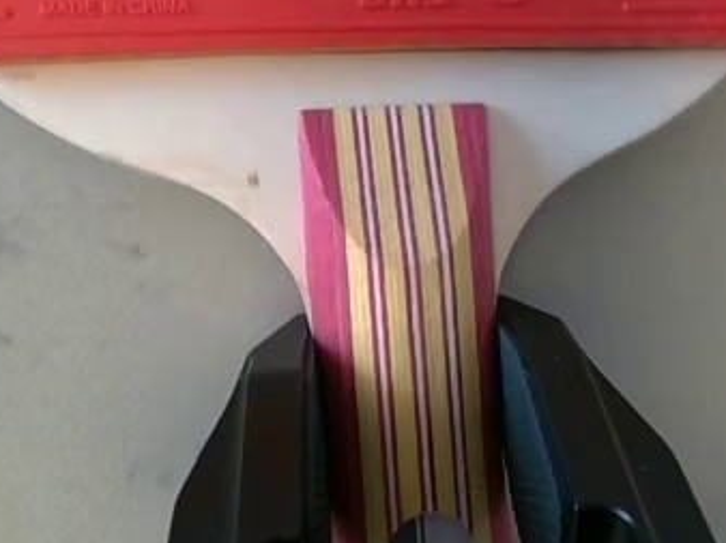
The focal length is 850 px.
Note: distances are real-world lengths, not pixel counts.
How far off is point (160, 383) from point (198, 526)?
5.0cm

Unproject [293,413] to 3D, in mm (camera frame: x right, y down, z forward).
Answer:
(-8, 16, 97)

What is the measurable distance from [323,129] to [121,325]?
0.154ft

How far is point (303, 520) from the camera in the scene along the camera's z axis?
0.271ft

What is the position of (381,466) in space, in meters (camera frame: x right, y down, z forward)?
(0.002, 0.026, 0.110)

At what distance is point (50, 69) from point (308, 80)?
0.032 metres

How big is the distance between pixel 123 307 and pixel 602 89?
7.7 cm

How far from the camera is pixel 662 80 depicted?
11.4 centimetres

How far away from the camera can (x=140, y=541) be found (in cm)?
13.2

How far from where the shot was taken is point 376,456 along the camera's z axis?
110 mm

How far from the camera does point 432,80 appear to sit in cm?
11.1

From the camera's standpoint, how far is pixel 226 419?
0.100 m

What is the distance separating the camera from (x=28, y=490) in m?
0.131

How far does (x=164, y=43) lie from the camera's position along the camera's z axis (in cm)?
10.7

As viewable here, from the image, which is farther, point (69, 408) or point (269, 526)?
point (69, 408)

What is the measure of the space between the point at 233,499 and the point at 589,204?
7.5 cm

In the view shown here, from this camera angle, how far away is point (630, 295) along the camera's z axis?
0.134 m

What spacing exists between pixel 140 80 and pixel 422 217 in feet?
0.130

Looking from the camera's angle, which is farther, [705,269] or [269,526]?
[705,269]

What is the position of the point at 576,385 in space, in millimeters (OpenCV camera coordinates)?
(25, 13, 98)
